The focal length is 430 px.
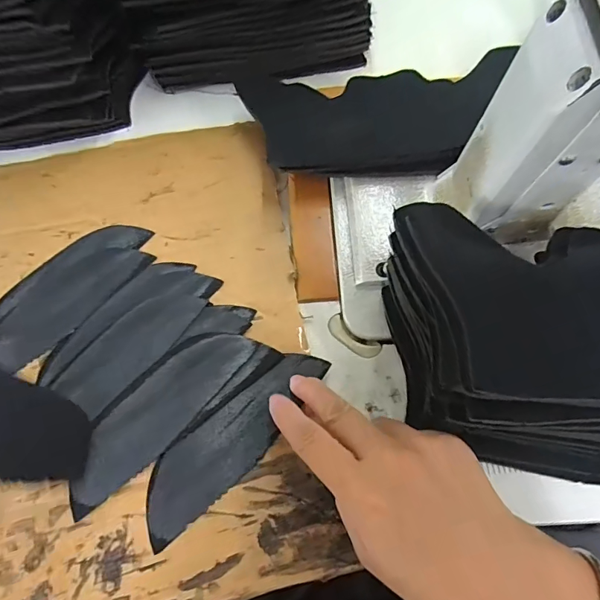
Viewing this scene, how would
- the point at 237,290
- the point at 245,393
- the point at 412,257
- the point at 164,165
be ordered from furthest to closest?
the point at 164,165 → the point at 237,290 → the point at 245,393 → the point at 412,257

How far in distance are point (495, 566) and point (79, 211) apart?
1.187 feet

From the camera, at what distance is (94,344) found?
0.29 m

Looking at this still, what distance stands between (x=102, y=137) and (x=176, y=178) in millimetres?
100

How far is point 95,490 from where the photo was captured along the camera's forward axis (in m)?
0.25

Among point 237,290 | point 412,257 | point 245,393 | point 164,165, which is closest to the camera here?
point 412,257

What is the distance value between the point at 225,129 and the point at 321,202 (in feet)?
0.41

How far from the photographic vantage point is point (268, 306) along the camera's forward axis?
0.31 metres

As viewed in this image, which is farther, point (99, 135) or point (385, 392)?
point (99, 135)

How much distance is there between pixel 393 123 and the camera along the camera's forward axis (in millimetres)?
335

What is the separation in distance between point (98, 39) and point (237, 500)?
36.9 centimetres

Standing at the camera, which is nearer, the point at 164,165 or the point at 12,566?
the point at 12,566

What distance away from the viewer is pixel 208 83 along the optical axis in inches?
16.72

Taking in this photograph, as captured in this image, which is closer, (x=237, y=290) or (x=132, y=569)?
(x=132, y=569)

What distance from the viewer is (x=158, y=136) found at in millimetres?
389

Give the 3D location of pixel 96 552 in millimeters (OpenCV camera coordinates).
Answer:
(-114, 142, 240)

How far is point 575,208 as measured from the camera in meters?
0.31

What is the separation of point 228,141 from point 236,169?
0.03m

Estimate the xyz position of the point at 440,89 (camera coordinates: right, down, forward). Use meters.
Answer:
(0.112, -0.169, 0.343)

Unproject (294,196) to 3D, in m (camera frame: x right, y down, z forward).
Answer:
(-0.004, -0.082, 0.342)

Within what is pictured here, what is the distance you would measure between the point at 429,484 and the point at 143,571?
164 millimetres

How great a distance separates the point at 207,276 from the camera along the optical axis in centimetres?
31.6

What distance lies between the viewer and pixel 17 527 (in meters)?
0.25
